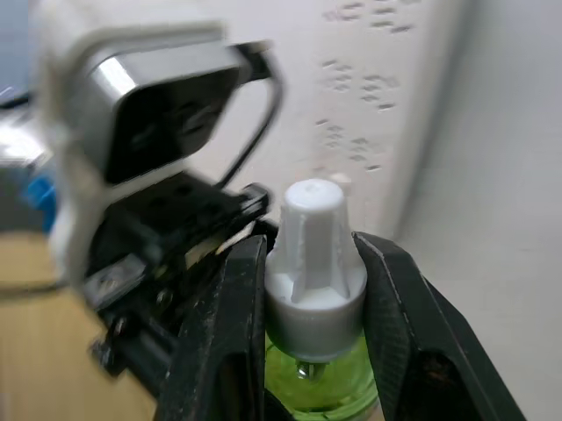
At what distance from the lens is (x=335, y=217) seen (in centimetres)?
7.3

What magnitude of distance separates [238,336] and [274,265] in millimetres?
24

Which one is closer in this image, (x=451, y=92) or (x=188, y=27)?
(x=188, y=27)

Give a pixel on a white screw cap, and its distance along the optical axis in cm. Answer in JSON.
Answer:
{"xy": [315, 264], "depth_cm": 7.6}

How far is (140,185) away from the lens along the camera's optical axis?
0.123 meters

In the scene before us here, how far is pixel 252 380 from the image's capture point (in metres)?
0.061

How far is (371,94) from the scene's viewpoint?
0.239 metres

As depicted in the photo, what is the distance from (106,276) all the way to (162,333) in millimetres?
27

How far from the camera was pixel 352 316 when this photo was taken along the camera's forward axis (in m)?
0.077

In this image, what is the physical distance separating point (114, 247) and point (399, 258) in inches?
3.75

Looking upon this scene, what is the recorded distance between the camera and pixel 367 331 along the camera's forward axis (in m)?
0.079

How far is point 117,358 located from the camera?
0.115 m

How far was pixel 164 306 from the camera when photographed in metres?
0.119

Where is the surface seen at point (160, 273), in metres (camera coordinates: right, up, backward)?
(-0.040, -0.021, -0.115)

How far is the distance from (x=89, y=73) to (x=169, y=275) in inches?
2.63

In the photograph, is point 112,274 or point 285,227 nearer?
point 285,227

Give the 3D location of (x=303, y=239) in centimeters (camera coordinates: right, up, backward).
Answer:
(0.5, -0.6, -7.4)

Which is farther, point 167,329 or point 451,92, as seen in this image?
point 451,92
